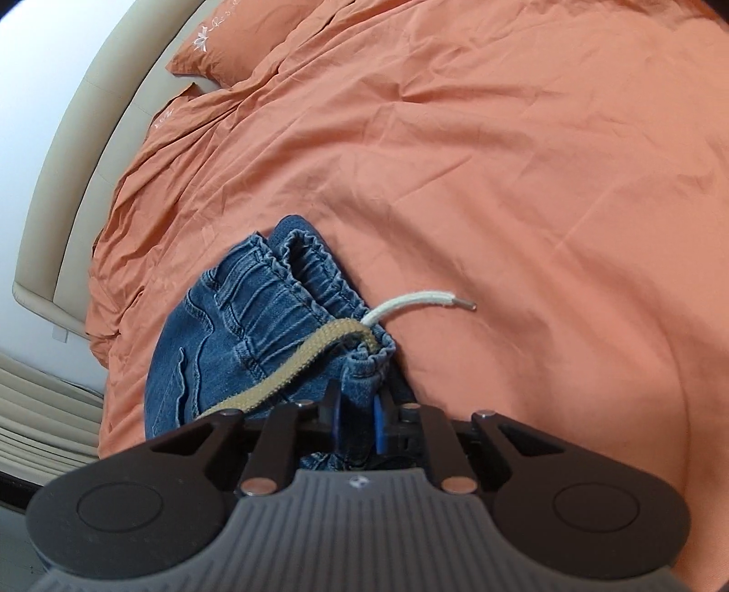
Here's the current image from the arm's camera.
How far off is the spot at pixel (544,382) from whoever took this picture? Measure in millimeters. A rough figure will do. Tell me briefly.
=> Roughly 101mm.
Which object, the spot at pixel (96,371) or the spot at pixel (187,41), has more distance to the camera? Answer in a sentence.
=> I think the spot at pixel (96,371).
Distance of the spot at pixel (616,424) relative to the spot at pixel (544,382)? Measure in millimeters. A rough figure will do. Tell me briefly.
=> Roughly 30mm in a straight line.
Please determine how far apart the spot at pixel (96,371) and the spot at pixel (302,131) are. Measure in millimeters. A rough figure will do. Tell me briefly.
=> 1835mm
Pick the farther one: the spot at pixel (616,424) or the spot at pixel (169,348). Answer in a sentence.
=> The spot at pixel (169,348) is deeper.
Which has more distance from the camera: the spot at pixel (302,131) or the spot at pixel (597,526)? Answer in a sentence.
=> The spot at pixel (302,131) is the more distant one.
